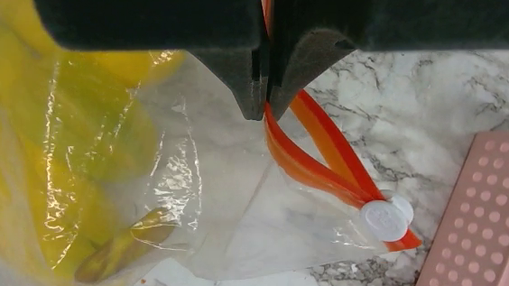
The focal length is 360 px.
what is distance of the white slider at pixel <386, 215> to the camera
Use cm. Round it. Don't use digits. Twelve centimetres.
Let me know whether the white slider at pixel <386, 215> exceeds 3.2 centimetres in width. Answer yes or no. No.
